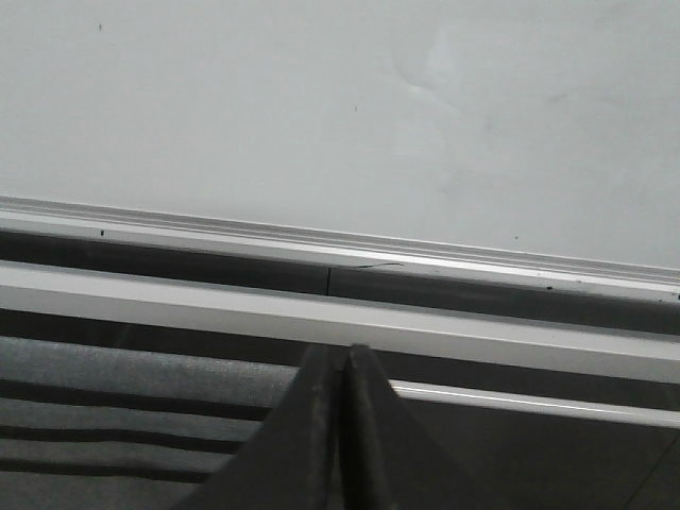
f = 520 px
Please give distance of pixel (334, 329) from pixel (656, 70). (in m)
0.18

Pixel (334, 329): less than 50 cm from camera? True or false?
true

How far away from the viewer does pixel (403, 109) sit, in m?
0.22

